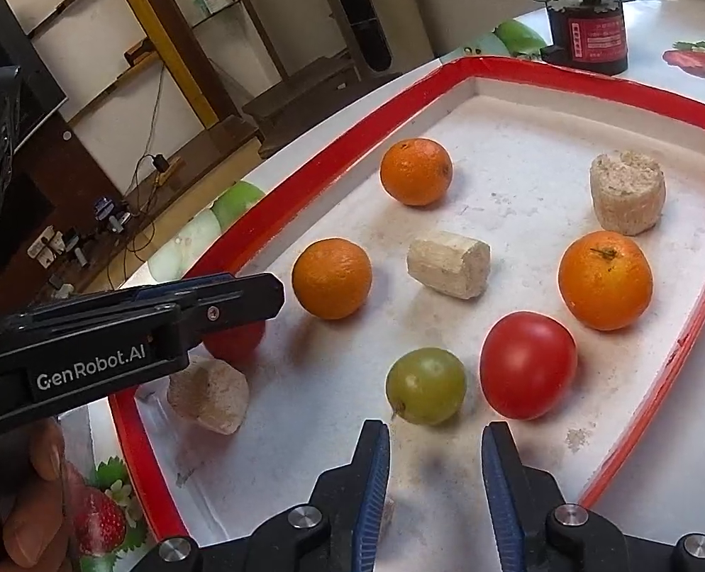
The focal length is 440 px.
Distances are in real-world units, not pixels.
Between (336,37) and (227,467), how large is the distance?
218.4 centimetres

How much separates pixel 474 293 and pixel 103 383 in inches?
5.26

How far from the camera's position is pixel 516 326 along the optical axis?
4.97 inches

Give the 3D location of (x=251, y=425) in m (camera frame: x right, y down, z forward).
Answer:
(-0.045, 0.059, 0.178)

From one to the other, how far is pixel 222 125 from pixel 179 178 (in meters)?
0.366

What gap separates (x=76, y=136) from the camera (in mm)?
1571

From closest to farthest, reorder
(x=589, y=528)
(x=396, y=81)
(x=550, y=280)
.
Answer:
(x=589, y=528) → (x=550, y=280) → (x=396, y=81)

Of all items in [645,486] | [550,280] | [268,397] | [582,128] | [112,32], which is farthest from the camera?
[112,32]

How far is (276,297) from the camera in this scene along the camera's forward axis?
181 millimetres

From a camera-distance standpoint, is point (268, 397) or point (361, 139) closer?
point (268, 397)

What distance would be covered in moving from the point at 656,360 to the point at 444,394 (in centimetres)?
7.6

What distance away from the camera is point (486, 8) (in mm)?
1501

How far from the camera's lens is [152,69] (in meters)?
1.629

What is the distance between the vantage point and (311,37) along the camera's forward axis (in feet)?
6.213

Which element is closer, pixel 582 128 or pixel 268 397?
pixel 268 397

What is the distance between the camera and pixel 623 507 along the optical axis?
100mm

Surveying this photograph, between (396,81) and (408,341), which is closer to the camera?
(408,341)

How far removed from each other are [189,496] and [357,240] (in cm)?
14.9

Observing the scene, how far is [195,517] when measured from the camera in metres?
0.160

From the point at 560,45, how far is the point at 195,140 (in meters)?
1.914

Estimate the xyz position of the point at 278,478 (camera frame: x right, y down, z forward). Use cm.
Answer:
(-3.1, 7.4, 15.7)

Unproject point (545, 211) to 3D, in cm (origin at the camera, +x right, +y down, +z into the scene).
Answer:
(8.8, -3.6, 18.5)

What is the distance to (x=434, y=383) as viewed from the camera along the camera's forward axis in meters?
0.133
